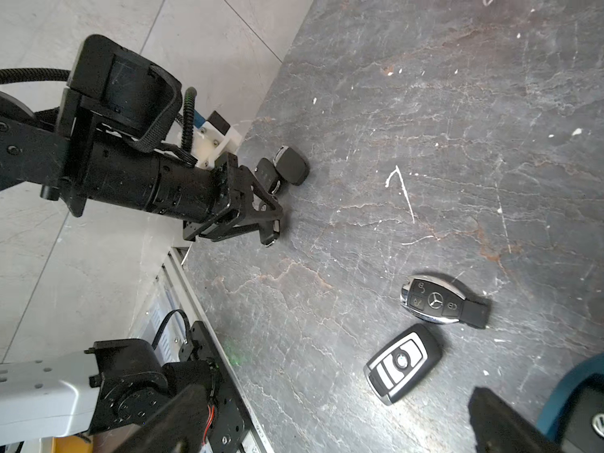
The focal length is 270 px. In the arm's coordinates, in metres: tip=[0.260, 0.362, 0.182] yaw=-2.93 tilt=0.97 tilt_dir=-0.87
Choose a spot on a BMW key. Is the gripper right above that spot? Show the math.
BMW key: pixel (403, 364)
Spot straight below the gripper: (457, 371)
Error right in the image ≈ -0.041 m
Error up in the image ≈ 0.004 m
Image right, in the arm's axes = (cos(yaw), sin(yaw)) = (cos(-2.93), sin(-2.93)) = (-0.978, -0.210)
Image up, in the arm's axes = (-sin(yaw), cos(yaw)) = (0.210, -0.978)
Move = error right × image right + error up × image up = -0.041 × (-0.978, -0.210) + 0.004 × (0.210, -0.978) = (0.041, 0.005) m
New position = tip + move = (0.260, 0.362) + (0.041, 0.005) = (0.301, 0.367) m
Length of the move = √(0.041² + 0.005²) = 0.041 m
Lined up (within 0.02 m)? 0.041 ≥ 0.02, so no
